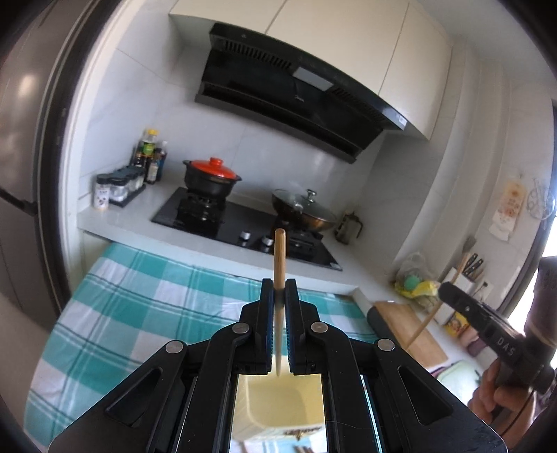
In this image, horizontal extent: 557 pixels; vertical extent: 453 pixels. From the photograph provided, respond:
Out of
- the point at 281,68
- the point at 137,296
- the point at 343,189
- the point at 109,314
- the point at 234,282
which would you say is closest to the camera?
the point at 109,314

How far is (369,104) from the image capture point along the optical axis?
27.39 inches

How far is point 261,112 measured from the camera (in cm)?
88.4

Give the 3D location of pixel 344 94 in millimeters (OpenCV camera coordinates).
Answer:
(278, -563, 728)

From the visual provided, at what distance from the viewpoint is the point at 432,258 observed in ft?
2.79

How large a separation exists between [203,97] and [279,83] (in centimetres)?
34.5

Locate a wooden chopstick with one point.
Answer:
[279, 258]

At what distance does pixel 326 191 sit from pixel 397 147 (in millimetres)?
511

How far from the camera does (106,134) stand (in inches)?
19.16

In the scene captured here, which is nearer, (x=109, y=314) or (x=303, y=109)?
(x=109, y=314)

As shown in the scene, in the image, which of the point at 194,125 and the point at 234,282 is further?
the point at 194,125

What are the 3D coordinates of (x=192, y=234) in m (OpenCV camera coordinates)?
(-0.272, 0.011, 0.659)

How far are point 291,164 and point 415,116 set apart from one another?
70.1 cm

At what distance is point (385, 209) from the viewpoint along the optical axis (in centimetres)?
103.2

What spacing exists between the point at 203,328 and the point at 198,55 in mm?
1174

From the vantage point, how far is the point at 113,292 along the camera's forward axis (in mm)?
380

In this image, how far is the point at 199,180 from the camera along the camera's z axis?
29.32 inches

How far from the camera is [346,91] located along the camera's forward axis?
68.4 cm

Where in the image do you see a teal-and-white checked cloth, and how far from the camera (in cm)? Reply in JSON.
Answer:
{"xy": [139, 307], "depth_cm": 38.9}

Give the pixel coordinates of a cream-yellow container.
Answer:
(279, 404)
